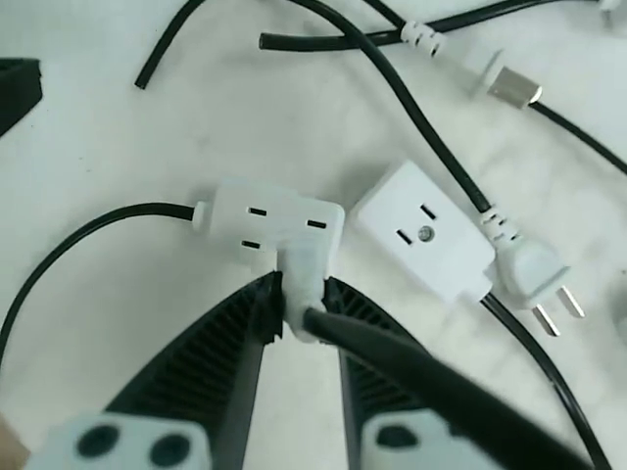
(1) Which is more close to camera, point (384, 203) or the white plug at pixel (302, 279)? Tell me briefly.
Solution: Pretty sure it's the white plug at pixel (302, 279).
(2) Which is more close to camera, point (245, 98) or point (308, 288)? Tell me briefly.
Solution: Pretty sure it's point (308, 288).
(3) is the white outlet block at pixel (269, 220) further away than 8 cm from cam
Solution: Yes.
